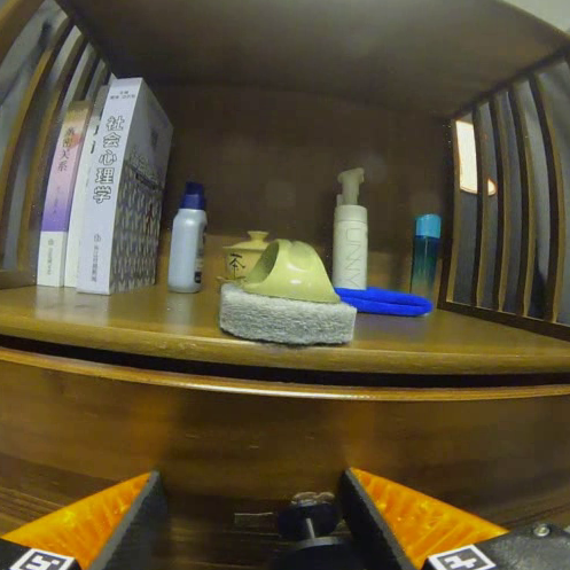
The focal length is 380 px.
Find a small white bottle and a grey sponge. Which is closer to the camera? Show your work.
Small white bottle: at (187, 232), depth ≈ 39.1 cm
Grey sponge: at (258, 318), depth ≈ 19.4 cm
Comparison: 19.4 < 39.1
Closer: grey sponge
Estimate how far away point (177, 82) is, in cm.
46.3
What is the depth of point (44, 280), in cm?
35.3
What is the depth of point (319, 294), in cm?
19.9
